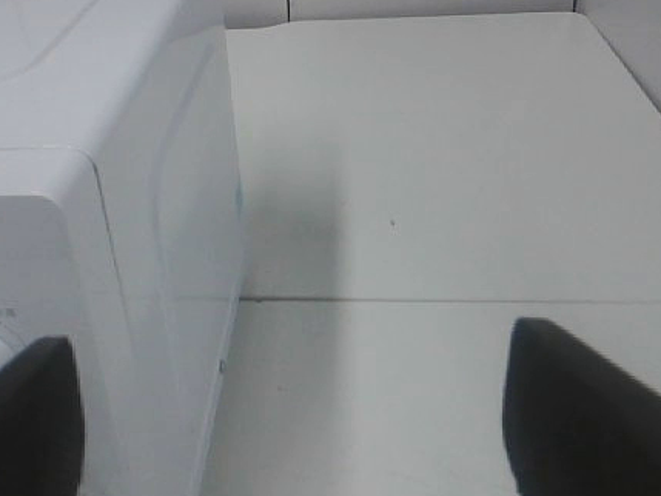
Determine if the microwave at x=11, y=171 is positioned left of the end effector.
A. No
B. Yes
B.
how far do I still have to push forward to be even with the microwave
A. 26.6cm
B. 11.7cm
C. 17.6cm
B.
